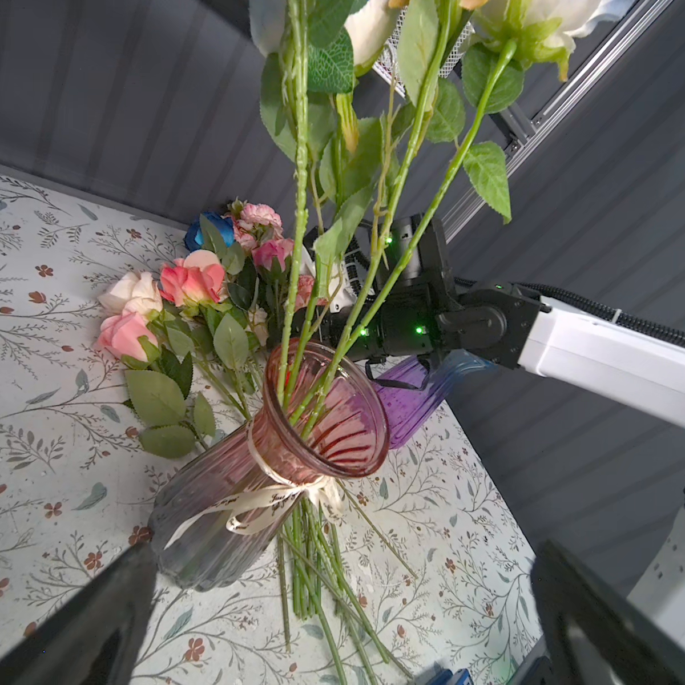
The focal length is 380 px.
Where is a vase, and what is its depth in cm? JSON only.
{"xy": [208, 552], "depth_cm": 28.6}
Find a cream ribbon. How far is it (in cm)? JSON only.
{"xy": [272, 498], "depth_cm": 25.2}
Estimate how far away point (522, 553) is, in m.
0.677
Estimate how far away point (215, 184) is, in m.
0.639
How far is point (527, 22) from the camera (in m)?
0.217
